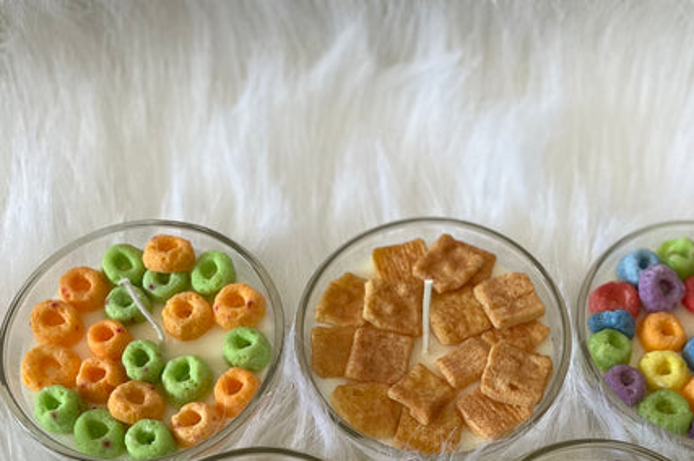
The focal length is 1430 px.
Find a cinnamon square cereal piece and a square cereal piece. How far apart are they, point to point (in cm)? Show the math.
Cinnamon square cereal piece: at (490, 414), depth ≈ 50.1 cm
Square cereal piece: at (509, 299), depth ≈ 52.5 cm
Offset across the image ≈ 4.3 cm
Depth offset = 52.5 - 50.1 = 2.4 cm
Total distance = sqrt(offset across the image^2 + depth offset^2) = sqrt(4.3^2 + 2.4^2) = 4.9 cm
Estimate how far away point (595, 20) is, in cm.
57.0
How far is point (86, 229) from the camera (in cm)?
53.9
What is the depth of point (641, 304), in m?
0.531
